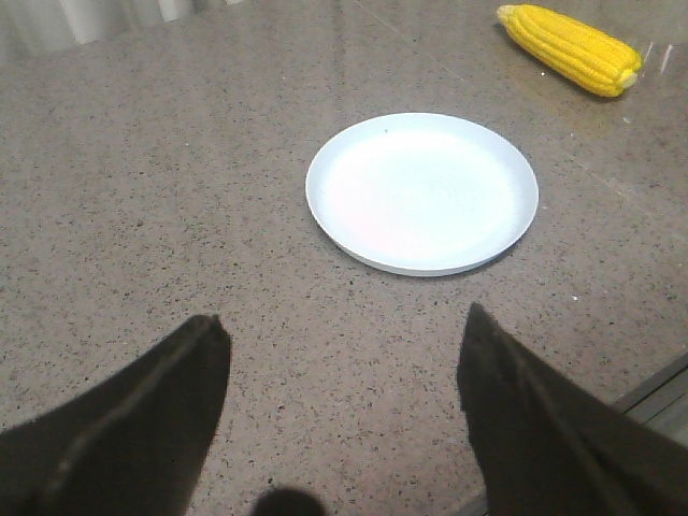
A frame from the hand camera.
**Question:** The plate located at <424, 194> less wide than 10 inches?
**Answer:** yes

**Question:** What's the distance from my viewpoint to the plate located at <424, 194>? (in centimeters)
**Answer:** roughly 43.3 centimeters

